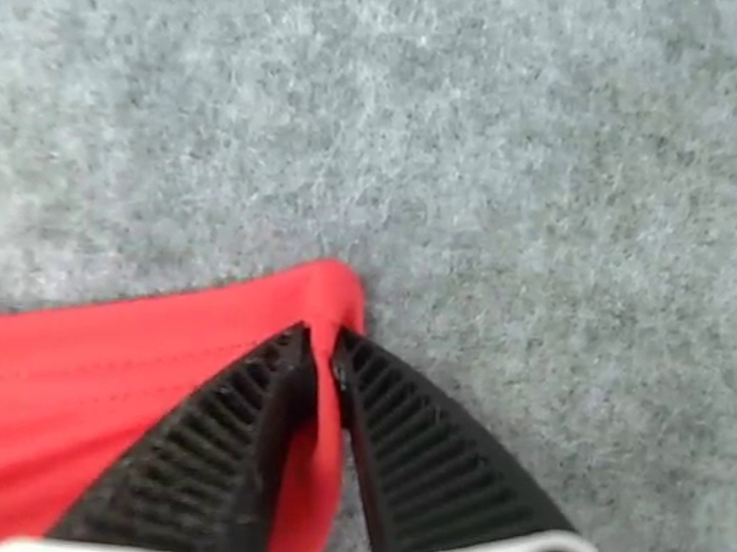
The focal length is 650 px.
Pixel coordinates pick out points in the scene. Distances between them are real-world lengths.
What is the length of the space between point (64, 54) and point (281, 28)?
0.123 feet

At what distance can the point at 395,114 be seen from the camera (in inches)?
4.77

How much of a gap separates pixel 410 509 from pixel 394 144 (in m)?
0.066

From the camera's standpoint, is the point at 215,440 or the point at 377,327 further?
the point at 377,327

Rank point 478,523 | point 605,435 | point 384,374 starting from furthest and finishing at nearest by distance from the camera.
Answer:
point 605,435 → point 384,374 → point 478,523

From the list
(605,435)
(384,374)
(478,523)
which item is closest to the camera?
(478,523)

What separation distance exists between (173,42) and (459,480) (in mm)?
86

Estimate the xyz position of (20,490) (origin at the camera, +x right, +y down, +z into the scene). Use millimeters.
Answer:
(-63, 39, 118)

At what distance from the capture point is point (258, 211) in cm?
12.0

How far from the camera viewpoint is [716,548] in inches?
5.69

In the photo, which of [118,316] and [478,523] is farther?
[118,316]

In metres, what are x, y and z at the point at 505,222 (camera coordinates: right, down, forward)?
(0.026, -0.010, 0.127)

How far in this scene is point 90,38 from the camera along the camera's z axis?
0.111 meters

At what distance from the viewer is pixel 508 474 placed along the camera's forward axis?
0.091m

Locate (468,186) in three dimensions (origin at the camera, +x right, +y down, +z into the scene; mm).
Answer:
(19, -17, 125)

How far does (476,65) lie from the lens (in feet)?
0.399

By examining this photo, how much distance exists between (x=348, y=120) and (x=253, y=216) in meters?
0.025

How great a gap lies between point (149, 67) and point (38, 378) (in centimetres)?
5.9

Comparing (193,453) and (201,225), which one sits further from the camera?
(201,225)

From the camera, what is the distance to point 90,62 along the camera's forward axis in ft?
0.366

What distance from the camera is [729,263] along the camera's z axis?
5.31 inches

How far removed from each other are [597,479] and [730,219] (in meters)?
0.059

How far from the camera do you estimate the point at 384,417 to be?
105mm
